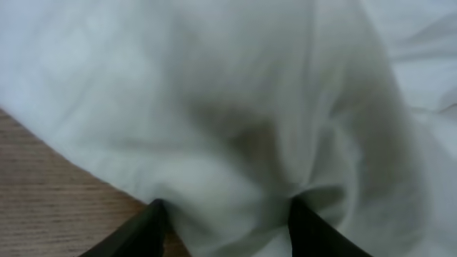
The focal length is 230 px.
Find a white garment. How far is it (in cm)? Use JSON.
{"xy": [219, 103], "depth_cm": 10.0}
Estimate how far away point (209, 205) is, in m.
0.101
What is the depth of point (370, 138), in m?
0.115
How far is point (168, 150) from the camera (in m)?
0.097
